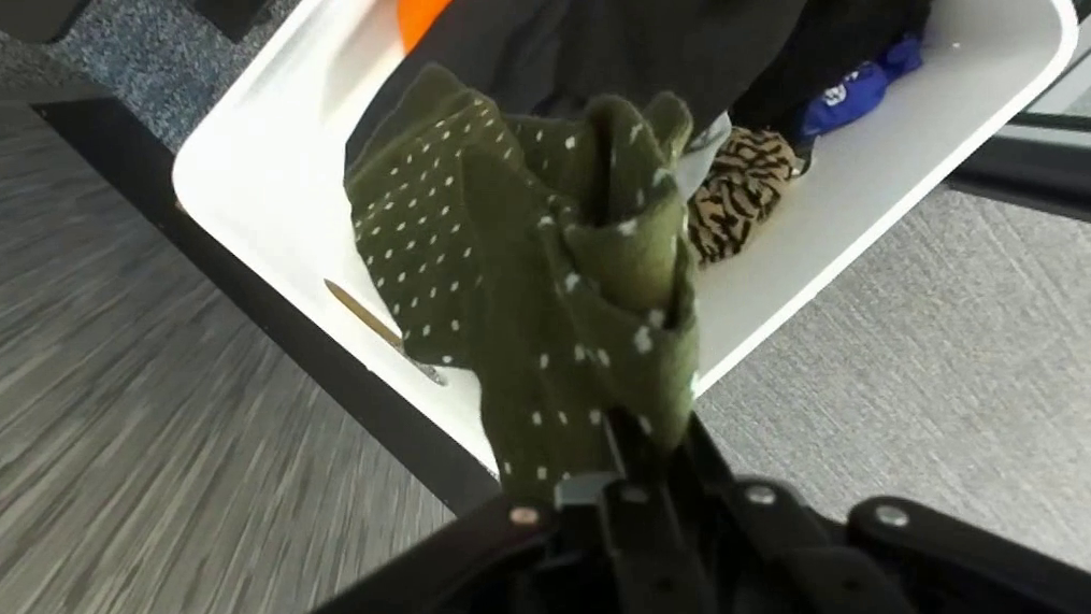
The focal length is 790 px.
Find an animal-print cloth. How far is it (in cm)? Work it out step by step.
Position in the image: (737, 196)
Edges: (705, 179), (769, 215)
Apparent size = √((769 - 705)² + (215 - 179)²) = 73 px
True size ≈ 4.8 cm
Distance = focal length · true size / apparent size = 790 · 4.8 / 73 = 51.9 cm
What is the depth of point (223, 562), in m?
0.64
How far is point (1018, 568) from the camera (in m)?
0.11
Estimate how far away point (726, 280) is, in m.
0.52
